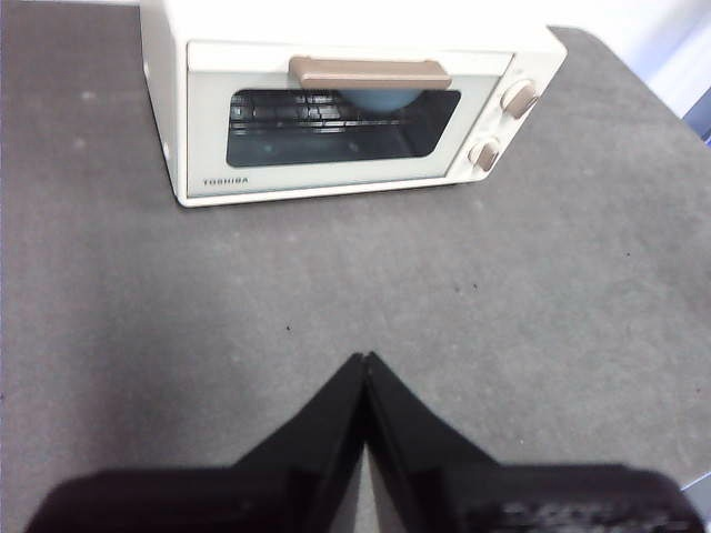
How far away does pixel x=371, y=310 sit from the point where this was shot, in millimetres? 497 mm
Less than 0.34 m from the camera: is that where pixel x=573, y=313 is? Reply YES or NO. NO
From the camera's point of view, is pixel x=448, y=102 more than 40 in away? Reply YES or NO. NO
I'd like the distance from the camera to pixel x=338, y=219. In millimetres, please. 555 mm
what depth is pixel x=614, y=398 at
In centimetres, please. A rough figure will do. 52 cm
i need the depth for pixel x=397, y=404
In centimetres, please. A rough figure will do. 10 cm
